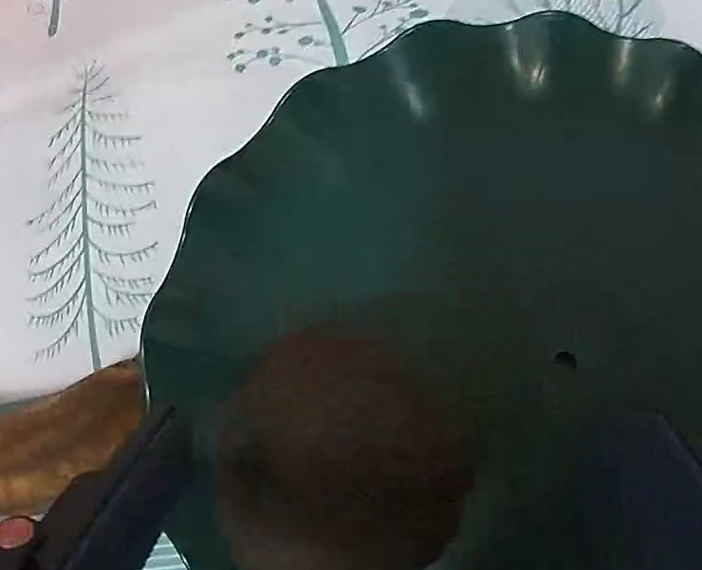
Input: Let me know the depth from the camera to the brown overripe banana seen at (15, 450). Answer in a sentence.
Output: The brown overripe banana seen at (15, 450) has a depth from the camera of 6 inches.
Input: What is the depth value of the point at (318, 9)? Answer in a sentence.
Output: From where the picture was taken, the point at (318, 9) is about 9 inches away.
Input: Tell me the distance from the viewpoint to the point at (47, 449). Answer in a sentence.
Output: From where the picture was taken, the point at (47, 449) is about 6 inches away.
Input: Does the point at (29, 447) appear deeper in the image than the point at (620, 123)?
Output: No.
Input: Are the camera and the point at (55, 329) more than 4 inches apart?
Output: Yes.
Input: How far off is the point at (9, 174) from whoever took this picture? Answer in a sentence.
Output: The camera is separated from the point at (9, 174) by 9 inches.
